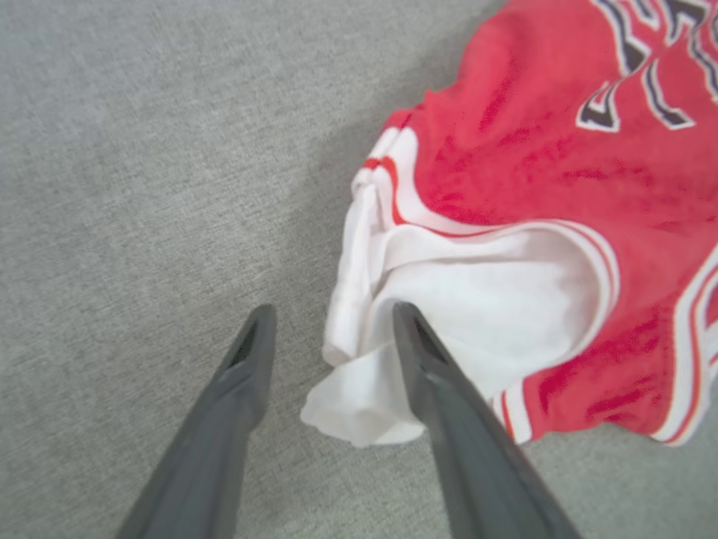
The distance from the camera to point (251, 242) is 15.5 cm.
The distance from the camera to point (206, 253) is 15.1 cm.
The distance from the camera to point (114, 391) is 13.3 cm.
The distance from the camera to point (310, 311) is 15.1 cm.
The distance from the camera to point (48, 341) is 13.4 cm.
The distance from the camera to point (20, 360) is 13.1 cm.
